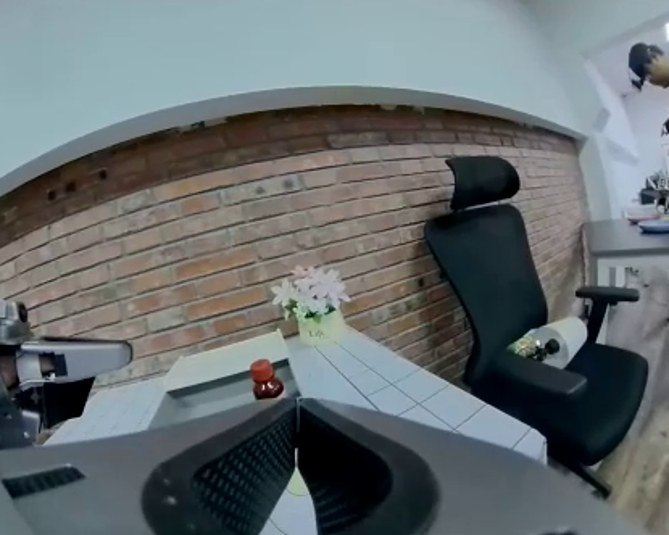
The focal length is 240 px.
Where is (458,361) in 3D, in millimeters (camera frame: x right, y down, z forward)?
(541, 393, 971)

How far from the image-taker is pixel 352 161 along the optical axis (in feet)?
2.58

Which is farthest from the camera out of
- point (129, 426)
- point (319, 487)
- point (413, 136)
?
point (413, 136)

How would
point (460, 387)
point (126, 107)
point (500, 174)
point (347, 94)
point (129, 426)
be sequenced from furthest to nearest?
point (460, 387)
point (500, 174)
point (347, 94)
point (126, 107)
point (129, 426)

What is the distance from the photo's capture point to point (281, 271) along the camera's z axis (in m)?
0.70

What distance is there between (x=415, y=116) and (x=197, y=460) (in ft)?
3.67

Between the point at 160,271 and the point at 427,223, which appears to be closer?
the point at 160,271

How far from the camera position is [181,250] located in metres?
0.60

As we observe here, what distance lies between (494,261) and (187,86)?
1087mm

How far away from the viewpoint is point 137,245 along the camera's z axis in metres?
0.55

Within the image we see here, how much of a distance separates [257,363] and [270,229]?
0.46 metres

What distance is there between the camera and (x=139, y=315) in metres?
0.55

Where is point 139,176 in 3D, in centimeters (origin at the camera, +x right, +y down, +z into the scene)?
(-55.0, -27.7, 55.1)

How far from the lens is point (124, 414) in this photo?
0.36 m

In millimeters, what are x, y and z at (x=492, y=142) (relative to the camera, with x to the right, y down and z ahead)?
(787, -612, 1064)

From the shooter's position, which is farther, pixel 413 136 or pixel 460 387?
pixel 460 387

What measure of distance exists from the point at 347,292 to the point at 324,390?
0.40 m

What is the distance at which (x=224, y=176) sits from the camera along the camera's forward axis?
0.64 meters

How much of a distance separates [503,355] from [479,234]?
17.33 inches

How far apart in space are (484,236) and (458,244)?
13.7 cm

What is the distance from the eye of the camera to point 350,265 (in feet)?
2.56

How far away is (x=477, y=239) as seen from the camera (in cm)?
83.4
